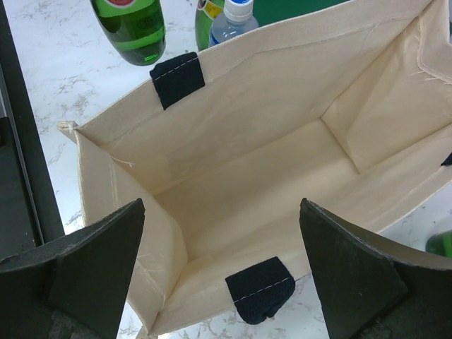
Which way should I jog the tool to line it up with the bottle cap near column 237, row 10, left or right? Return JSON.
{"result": "right"}
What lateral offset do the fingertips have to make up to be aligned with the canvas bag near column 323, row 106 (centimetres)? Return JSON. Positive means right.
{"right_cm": 15.2}
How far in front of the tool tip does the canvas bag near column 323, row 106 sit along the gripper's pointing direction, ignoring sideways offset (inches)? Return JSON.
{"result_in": 10.2}
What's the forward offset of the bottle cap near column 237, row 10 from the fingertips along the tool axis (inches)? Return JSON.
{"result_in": 9.0}
